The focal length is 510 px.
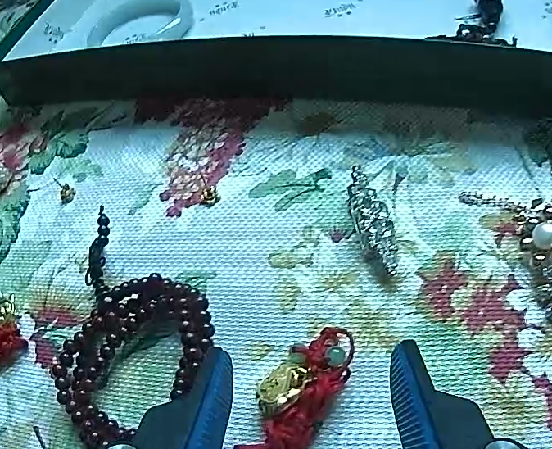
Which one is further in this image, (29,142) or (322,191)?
(29,142)

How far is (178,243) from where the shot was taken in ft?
0.635

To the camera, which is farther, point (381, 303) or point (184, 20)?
point (184, 20)

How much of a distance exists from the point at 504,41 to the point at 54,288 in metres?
0.238

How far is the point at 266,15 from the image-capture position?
0.276 metres

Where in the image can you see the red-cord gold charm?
[299, 392]

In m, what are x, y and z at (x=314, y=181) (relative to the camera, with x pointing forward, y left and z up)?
(0.199, -0.015, 0.017)

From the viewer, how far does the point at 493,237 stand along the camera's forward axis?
0.169m

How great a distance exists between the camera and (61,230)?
21.1 cm

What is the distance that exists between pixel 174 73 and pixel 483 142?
14.5 centimetres

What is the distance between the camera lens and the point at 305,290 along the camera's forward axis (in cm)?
17.2

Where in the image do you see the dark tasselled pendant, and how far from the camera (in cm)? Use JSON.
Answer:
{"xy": [486, 2], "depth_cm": 23.4}

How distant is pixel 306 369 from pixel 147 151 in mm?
132

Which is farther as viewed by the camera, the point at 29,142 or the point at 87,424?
the point at 29,142

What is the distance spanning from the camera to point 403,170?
0.636ft

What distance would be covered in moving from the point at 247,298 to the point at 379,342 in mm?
48

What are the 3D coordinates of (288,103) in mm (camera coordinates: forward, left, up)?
(229, -6, 56)

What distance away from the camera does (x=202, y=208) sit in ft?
0.661

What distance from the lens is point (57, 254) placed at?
0.667ft
